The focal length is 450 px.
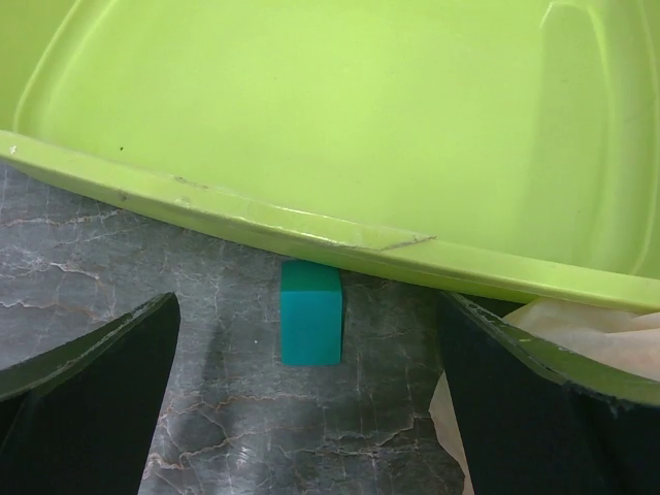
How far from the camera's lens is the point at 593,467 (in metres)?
0.069

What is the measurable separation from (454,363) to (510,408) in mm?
37

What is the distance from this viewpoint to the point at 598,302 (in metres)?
0.125

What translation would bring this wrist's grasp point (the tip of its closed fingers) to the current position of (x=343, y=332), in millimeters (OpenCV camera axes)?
(14, 19, 49)

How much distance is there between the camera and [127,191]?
0.134 meters

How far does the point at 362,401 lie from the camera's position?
18.6 centimetres

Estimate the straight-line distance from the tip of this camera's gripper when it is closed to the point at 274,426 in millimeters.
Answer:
64

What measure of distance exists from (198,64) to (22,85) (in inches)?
3.61

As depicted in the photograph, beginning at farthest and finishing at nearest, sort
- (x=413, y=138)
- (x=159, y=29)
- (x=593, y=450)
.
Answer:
(x=159, y=29) > (x=413, y=138) > (x=593, y=450)

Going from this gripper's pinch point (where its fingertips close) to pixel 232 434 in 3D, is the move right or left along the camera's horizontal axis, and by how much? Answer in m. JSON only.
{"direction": "left", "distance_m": 0.032}

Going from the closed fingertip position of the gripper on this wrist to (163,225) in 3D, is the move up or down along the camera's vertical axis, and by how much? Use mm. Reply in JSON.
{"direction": "up", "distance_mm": 30}

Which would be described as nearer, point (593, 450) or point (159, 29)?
point (593, 450)

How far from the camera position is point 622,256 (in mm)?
205

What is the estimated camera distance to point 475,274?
128 millimetres

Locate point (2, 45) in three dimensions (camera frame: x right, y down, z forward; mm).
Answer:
(-161, -99, 212)

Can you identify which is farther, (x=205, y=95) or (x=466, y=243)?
(x=205, y=95)

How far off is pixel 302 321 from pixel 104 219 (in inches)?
4.49

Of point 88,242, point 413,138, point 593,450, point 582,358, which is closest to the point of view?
point 593,450

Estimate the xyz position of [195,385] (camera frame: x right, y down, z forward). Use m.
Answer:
(-0.057, 0.058, 0.185)

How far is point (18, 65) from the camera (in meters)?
0.221

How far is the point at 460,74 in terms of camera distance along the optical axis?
10.15 inches

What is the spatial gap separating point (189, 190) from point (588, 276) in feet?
0.383

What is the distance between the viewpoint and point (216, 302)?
201 mm

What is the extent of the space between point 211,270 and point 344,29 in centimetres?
16.9

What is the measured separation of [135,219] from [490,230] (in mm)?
173

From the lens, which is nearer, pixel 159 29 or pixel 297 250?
pixel 297 250

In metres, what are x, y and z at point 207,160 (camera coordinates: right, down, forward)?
(-0.063, -0.045, 0.229)
